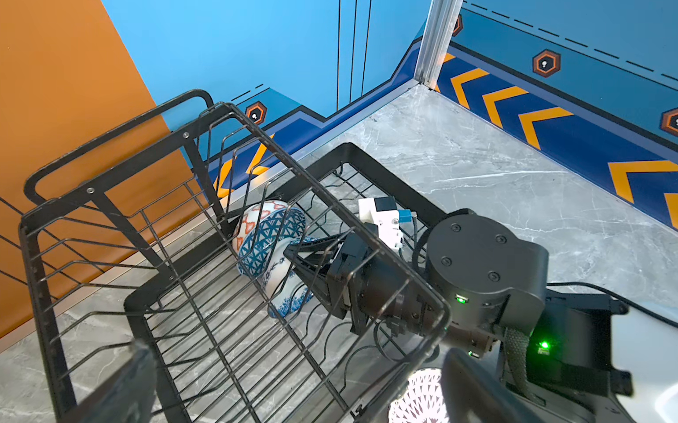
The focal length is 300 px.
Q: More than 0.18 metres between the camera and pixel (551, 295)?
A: Yep
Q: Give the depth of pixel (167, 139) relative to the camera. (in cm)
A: 26.2
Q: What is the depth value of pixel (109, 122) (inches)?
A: 13.0
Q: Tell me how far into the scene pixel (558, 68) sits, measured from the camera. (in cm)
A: 57.2
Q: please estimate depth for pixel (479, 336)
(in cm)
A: 24.0
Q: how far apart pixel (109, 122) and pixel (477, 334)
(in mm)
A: 440
